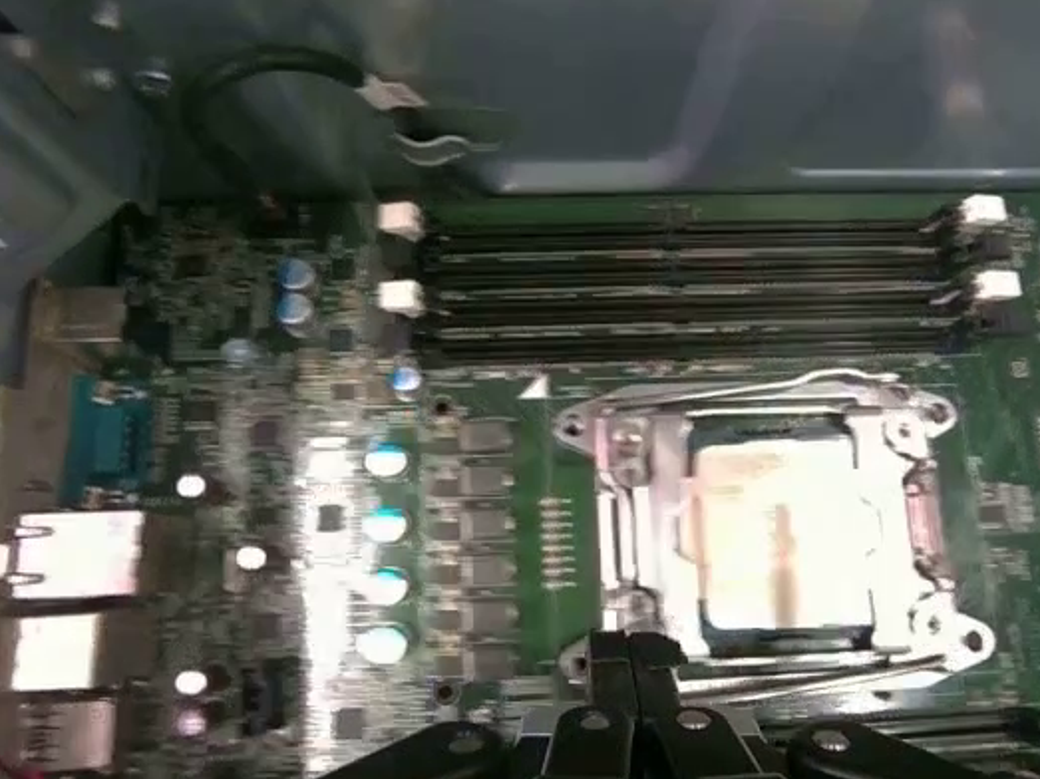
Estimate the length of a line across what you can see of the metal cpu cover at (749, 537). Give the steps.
Actual span ≈ 8.3 cm
Edges: (598, 550), (939, 523)
Span in the image = √((939 - 598)² + (550 - 523)²) = 342 px
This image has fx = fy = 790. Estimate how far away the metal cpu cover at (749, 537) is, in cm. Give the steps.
Depth = focal length · actual span / span in the image = 790 · 8.3 / 342 = 19.2 cm
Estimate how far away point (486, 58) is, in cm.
16.1
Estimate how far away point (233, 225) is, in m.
0.204
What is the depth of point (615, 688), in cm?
13.1
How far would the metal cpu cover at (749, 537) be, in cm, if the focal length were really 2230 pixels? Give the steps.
Depth = focal length · actual span / span in the image = 2230 · 8.3 / 342 = 54.1 cm
